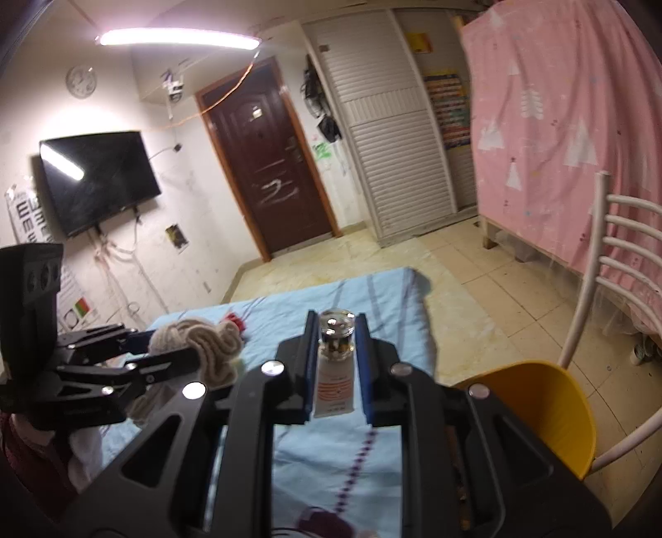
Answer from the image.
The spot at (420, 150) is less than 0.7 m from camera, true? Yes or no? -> no
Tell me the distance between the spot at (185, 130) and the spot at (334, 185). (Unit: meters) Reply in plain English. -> Around 1.71 m, point to point.
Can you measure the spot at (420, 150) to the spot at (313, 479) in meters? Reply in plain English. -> About 2.09 m apart.
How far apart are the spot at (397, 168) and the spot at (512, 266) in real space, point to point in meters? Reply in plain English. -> roughly 1.12 m
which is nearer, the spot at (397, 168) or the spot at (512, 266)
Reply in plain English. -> The spot at (512, 266), it seems.
